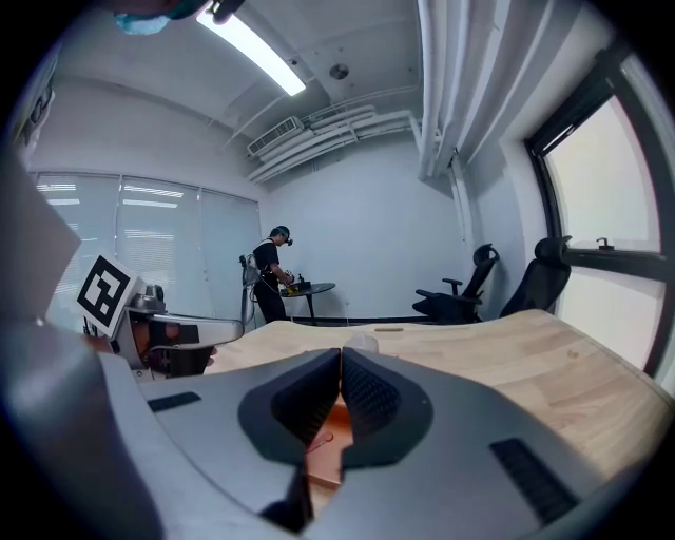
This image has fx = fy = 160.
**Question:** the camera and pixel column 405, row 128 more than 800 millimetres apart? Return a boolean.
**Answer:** true

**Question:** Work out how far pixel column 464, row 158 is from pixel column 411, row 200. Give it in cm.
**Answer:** approximately 82.4 centimetres

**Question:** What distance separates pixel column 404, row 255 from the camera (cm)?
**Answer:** approximately 202.2 centimetres

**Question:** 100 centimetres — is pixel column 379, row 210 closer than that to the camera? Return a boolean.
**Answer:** false

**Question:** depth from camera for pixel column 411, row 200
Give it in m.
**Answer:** approximately 1.904 metres

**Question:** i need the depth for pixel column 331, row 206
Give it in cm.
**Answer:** approximately 233.3 centimetres

